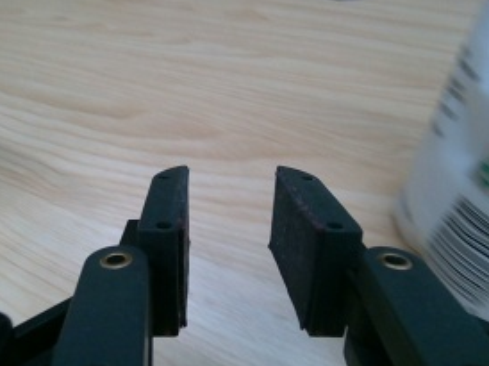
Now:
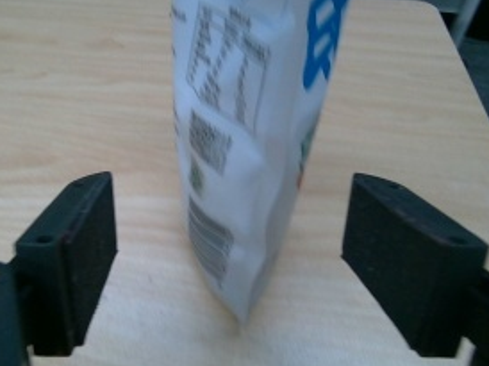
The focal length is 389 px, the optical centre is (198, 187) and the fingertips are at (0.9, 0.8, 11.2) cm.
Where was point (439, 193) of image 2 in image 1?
out of view
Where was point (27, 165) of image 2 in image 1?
[188, 136]
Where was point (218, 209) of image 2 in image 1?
out of view
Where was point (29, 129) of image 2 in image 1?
[182, 97]
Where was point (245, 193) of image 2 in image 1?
out of view
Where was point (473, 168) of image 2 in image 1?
out of view
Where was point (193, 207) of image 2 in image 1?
[466, 212]
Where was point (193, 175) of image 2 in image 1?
[486, 172]
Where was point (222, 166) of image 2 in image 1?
out of view
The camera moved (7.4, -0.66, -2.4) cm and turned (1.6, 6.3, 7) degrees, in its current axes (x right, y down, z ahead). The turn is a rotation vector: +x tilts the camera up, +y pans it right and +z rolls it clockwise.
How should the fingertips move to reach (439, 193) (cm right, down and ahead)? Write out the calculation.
Match in image 1: out of view, so can't triangulate
Depth: about 21.5 cm
Right of the camera: about 13.5 cm
Down from the camera: about 0.4 cm
From the fingertips = (right, down, depth) - fingertips = (13.5, 0.4, 21.5) - (0.9, 0.8, 11.2) = (12.6, -0.4, 10.3) cm
If I closed now, would that point be between the fingertips? no
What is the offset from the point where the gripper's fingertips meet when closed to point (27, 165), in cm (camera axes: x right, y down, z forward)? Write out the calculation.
Match in image 1: (188, 136)
Lens distortion: small
Corrected for the turn = (188, 136) rotated by (-1.6, -6.3, -7) degrees = (140, 151)
Disparity in x = 140 - 27 = 113 px
Pixels from centre = 140 - 198 = -58 px
Depth = (focal length * move right - pixels from centre * move ahead) / disparity = (389 * 7.4 - (-58) * (-2.4)) / 113 = (2878.6 - 139.2) / 113 = 2739.4 / 113 = 24.2 cm
Right of the camera = (x - centre x) * depth / focal length = (27 - 198) * 24.2 / 389 = -10.6 cm
Down from the camera = (y - centre y) * depth / focal length = (165 - 187) * 24.2 / 389 = -1.4 cm
From the fingertips = (right, down, depth) - fingertips = (-10.6, -1.4, 24.2) - (0.9, 0.8, 11.2) = (-11.5, -2.2, 13.0) cm
If I closed now, would that point be between the fingertips? no
